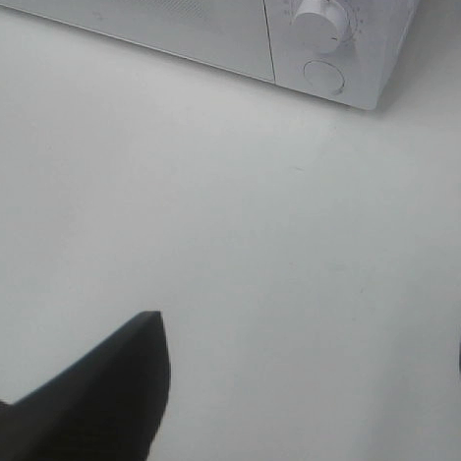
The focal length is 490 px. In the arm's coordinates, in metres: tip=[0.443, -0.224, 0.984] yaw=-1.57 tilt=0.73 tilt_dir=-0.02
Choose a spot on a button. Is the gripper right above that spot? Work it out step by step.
Button: at (325, 78)
Going straight down, the gripper lands at: (289, 376)
Gap right in the picture ≈ 0.027 m
Gap up in the picture ≈ 0.226 m
Picture right, in the arm's axes = (cos(yaw), sin(yaw)) = (cos(-1.57), sin(-1.57)) = (0.001, -1.000)
Picture up, in the arm's axes = (-sin(yaw), cos(yaw)) = (1.000, 0.001)
Move = gap right × picture right + gap up × picture up = 0.027 × (0.001, -1.000) + 0.226 × (1.000, 0.001) = (0.226, -0.027) m
Target = tip + move = (0.443, -0.224) + (0.226, -0.027) = (0.669, -0.251) m
Distance to move = √(0.226² + (-0.027)²) = 0.228 m
Lined up (within 0.02 m)? 0.228 ≥ 0.02, so no
